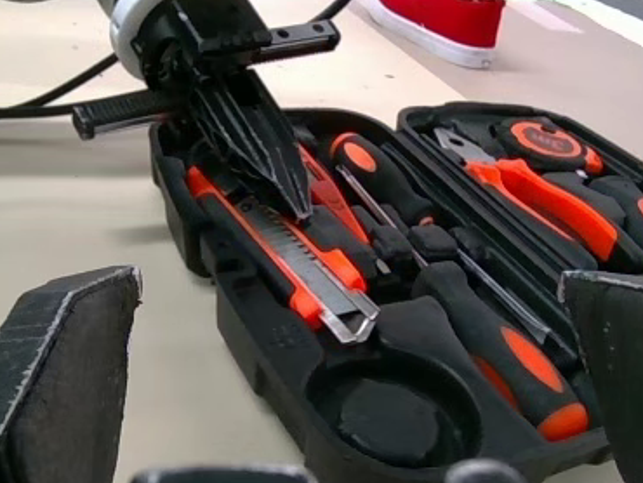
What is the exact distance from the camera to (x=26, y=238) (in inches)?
11.68

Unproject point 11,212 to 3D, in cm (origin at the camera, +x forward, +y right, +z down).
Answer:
(31.0, -14.2, -1.3)

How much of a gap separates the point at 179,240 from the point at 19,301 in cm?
22.1

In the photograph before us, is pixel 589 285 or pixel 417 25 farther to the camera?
pixel 417 25

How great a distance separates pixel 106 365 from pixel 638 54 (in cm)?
86.6

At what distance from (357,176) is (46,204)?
152 mm

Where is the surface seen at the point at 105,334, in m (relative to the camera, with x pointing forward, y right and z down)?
(0.085, -0.027, 0.012)

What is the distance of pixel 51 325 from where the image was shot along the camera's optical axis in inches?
2.76

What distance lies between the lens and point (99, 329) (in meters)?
0.08

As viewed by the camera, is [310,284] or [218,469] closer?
[218,469]

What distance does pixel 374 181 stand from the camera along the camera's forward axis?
35.0 cm

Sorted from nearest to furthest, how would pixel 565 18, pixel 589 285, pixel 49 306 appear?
1. pixel 49 306
2. pixel 589 285
3. pixel 565 18

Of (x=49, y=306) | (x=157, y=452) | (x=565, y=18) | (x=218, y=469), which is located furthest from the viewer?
(x=565, y=18)

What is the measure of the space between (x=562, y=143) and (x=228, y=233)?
23.9 cm

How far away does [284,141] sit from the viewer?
0.985 ft

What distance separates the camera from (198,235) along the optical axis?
0.28 m

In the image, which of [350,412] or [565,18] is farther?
[565,18]

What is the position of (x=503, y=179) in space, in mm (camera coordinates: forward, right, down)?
(372, 98, -33)

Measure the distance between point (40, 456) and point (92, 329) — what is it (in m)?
0.02

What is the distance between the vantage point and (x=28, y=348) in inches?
2.62

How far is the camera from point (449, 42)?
0.63 metres

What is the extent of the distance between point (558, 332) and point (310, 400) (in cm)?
11.1

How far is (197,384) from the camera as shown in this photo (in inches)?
9.70
